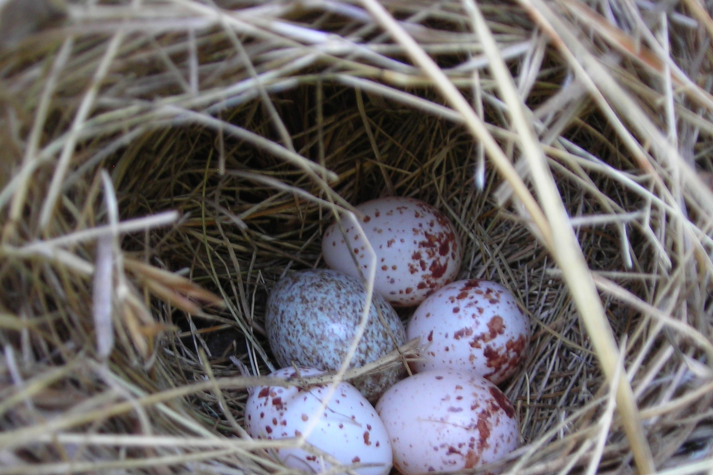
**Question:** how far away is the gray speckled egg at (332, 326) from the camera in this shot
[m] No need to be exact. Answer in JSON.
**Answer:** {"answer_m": 0.11}

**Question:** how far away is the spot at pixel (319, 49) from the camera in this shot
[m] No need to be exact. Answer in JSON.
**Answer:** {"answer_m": 0.08}

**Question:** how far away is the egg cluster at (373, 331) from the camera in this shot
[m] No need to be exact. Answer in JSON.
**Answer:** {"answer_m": 0.12}

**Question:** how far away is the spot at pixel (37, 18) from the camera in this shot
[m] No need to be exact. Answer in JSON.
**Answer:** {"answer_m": 0.07}

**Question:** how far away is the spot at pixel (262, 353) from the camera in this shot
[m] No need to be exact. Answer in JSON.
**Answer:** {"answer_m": 0.13}

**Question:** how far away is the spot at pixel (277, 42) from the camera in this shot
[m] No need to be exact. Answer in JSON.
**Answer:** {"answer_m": 0.08}

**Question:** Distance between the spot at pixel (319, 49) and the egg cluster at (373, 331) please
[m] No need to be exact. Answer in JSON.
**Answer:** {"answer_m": 0.04}

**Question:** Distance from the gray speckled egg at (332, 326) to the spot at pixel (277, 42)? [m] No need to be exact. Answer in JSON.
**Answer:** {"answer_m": 0.04}

